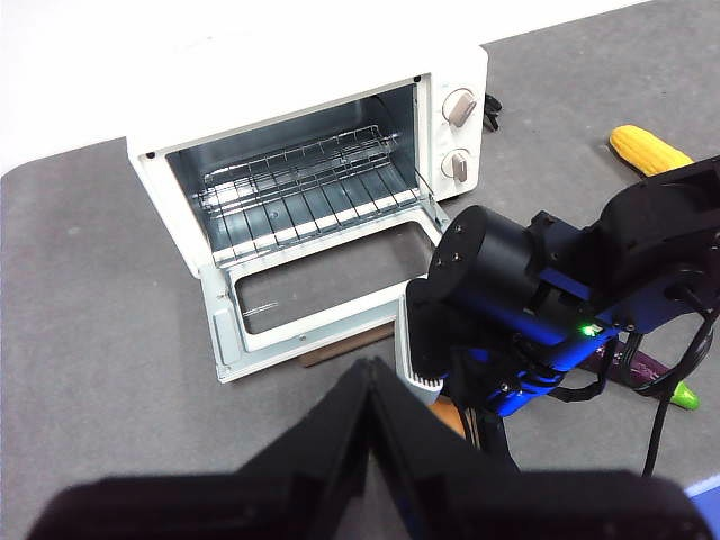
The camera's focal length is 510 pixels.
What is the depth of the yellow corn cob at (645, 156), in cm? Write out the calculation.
Actual size ≈ 4.2 cm
Edges: (639, 167), (657, 138)
Size in pixels = √((657 − 639)² + (167 − 138)²) = 34 px
Depth = focal length × actual size ÷ size in pixels = 510 × 4.2 ÷ 34 = 63.0 cm
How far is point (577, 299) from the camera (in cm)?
28.1
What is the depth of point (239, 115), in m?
0.472
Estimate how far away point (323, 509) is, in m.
0.072
